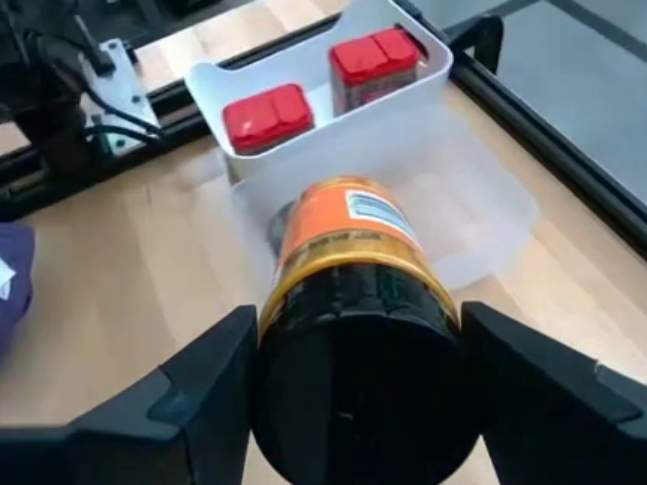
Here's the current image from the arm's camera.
**Question:** What's the difference between how far the white bin seen at (276, 150) is and how far the orange bottle seen at (343, 271) is from the camera?
**Answer:** About 255 millimetres.

**Question:** Need to know if the spot at pixel (611, 30) is further from the camera than the spot at pixel (12, 328). Yes or no?
**Answer:** Yes.

**Question:** Who's closer to the camera, the spot at pixel (429, 90) or the spot at pixel (297, 292)?
**Answer:** The spot at pixel (297, 292).

**Question:** Is the spot at pixel (376, 370) nearer the camera than the spot at pixel (310, 75), or is it the reverse?
**Answer:** The spot at pixel (376, 370).

**Question:** What is the distance between the camera and the spot at pixel (512, 464)?
**Answer:** About 80 millimetres.

